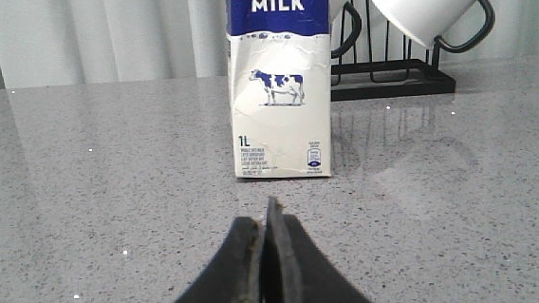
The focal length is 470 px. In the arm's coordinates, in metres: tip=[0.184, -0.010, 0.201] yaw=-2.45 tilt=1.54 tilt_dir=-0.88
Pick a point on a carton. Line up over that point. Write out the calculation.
Carton: pixel (280, 58)
Where the gripper would land: below the image
Error right in the image ≈ 0.017 m
Error up in the image ≈ 0.230 m
Image right, in the arm's axes = (cos(yaw), sin(yaw)) = (cos(-2.45), sin(-2.45)) = (-0.770, -0.638)
Image up, in the arm's axes = (-sin(yaw), cos(yaw)) = (0.638, -0.770)
Move = error right × image right + error up × image up = 0.017 × (-0.770, -0.638) + 0.230 × (0.638, -0.770) = (0.134, -0.188) m
New position = tip + move = (0.184, -0.010) + (0.134, -0.188) = (0.318, -0.198) m
Distance to move = √(0.134² + (-0.188)²) = 0.231 m
Lined up to begin with (within 0.02 m)? 0.231 ≥ 0.02, so no
